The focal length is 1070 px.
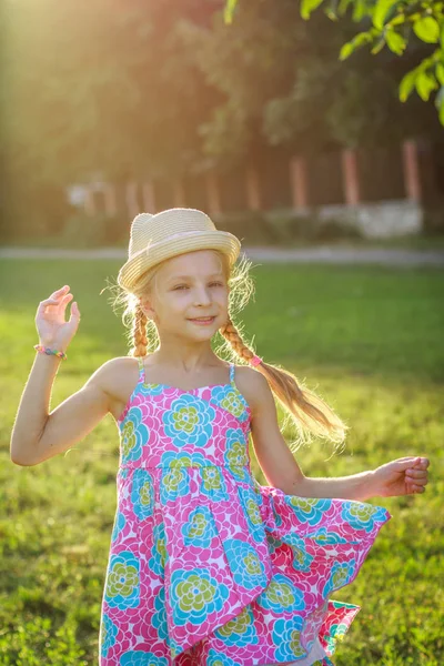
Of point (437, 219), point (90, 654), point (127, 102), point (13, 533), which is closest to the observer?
point (90, 654)

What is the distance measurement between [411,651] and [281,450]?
3.72ft

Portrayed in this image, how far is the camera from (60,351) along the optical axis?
2.81m

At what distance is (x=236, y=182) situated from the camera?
30.6 meters

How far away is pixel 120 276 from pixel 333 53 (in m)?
20.3

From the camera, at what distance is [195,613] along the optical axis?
2.54 meters

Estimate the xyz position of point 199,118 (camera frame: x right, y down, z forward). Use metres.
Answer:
(-0.60, -5.67, 28.38)

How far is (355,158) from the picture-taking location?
84.2 ft

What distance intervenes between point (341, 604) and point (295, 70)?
21.8m

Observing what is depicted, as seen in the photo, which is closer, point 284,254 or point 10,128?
point 284,254

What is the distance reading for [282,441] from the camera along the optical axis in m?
2.93

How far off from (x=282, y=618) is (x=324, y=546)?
23 cm

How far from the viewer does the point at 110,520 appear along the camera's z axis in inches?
205

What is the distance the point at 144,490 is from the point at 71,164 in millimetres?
31479

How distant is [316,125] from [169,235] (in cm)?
2255

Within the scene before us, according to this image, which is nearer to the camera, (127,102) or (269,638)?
(269,638)

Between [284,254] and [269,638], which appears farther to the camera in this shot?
[284,254]

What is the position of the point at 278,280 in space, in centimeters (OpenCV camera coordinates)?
(92, -87, 1769)

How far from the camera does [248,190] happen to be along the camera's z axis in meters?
30.2

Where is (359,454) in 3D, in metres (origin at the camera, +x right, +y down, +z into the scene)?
(0.80, 0.71, 6.27)

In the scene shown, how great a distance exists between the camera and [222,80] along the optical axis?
2461 centimetres

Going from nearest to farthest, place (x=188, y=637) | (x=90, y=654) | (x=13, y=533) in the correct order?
(x=188, y=637) → (x=90, y=654) → (x=13, y=533)

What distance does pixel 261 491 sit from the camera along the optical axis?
9.37 ft
